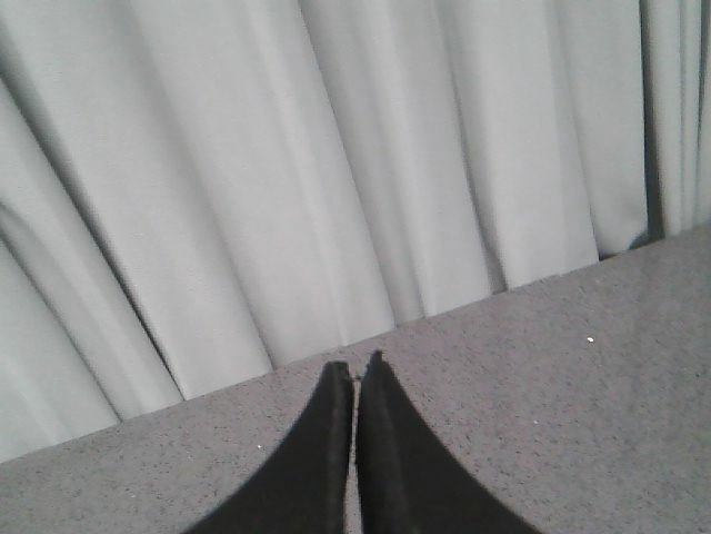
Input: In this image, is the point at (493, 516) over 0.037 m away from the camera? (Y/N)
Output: Y
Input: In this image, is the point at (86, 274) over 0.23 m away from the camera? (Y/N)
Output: Y
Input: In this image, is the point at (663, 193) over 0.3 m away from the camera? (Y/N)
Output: Y
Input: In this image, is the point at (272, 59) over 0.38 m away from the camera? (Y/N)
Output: Y
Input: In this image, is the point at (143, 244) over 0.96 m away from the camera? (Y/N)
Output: N
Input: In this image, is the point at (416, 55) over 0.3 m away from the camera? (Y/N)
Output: Y
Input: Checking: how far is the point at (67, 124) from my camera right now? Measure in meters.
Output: 0.479
